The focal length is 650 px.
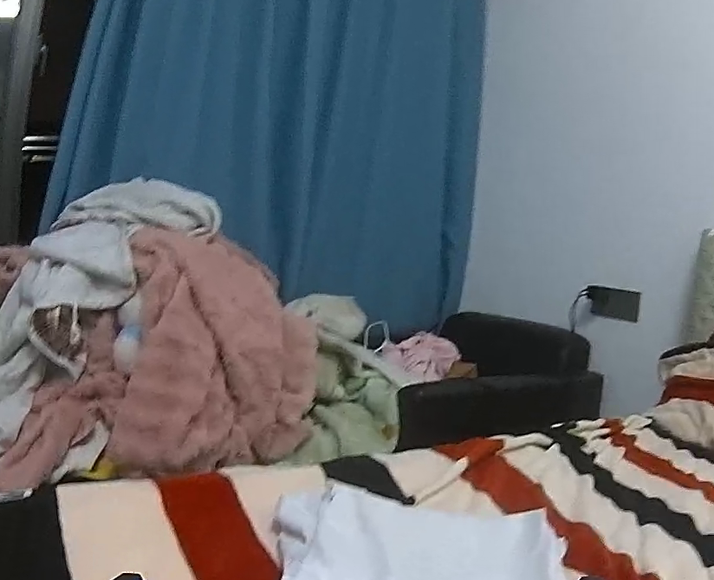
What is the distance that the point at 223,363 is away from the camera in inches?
51.21

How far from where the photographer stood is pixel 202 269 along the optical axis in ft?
4.412

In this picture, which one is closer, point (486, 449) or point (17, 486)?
point (486, 449)

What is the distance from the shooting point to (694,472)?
968mm

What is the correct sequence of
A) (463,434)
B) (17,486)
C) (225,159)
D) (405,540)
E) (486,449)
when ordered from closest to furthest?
(405,540) → (486,449) → (17,486) → (463,434) → (225,159)

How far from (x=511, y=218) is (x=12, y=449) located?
1683 millimetres

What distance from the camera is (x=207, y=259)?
1385mm

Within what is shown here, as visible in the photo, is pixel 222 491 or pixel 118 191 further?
pixel 118 191

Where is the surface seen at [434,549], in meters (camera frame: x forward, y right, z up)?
(0.599, 0.078, -0.256)

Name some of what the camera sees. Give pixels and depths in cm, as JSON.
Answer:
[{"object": "folded white garment", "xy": [426, 577], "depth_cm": 55.0}, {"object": "blue curtain", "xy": [270, 83], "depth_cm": 192.0}, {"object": "black armchair", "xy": [504, 378], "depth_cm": 156.4}]

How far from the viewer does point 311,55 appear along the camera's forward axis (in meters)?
1.945

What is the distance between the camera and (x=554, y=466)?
896mm

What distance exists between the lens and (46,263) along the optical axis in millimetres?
1279

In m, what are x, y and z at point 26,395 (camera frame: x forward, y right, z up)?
(1.208, -0.695, -0.195)

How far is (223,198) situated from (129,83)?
1.482 ft

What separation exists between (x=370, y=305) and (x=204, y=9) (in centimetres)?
111.4

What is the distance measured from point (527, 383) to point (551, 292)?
515mm

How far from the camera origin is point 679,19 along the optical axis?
160.8 centimetres
